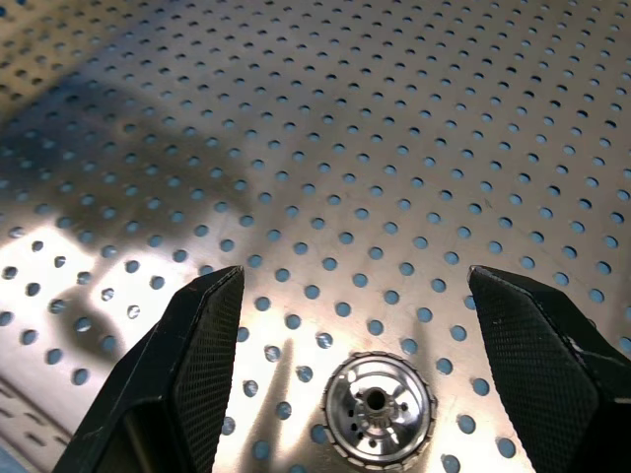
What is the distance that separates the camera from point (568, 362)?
2.51 inches

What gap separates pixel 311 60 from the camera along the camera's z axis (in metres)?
0.243

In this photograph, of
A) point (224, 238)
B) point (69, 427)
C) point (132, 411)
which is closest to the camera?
point (132, 411)

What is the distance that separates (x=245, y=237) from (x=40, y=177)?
117 millimetres

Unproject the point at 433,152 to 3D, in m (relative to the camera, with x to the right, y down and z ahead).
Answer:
(0.066, -0.046, 0.208)

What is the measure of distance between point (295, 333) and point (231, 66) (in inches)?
6.79

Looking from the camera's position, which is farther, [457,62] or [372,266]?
[457,62]

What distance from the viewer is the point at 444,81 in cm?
23.7

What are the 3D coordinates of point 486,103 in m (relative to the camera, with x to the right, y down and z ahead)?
(0.103, -0.078, 0.225)

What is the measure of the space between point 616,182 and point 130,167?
255mm

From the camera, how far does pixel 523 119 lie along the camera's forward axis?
218mm

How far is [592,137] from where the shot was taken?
212 mm

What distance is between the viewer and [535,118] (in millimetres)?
219

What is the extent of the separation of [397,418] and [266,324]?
0.209 feet

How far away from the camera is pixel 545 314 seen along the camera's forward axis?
0.071 meters

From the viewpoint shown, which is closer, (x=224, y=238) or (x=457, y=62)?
(x=224, y=238)

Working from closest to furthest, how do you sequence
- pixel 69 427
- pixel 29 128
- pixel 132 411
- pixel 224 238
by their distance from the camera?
pixel 132 411 < pixel 69 427 < pixel 224 238 < pixel 29 128

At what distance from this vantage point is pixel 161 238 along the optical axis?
0.611 ft

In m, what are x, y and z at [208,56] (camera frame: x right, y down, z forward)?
(-0.065, -0.115, 0.245)

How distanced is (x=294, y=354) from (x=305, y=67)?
175 mm

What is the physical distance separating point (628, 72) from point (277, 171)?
0.226m

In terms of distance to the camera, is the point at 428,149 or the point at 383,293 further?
the point at 428,149

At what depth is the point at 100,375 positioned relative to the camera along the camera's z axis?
0.154 m
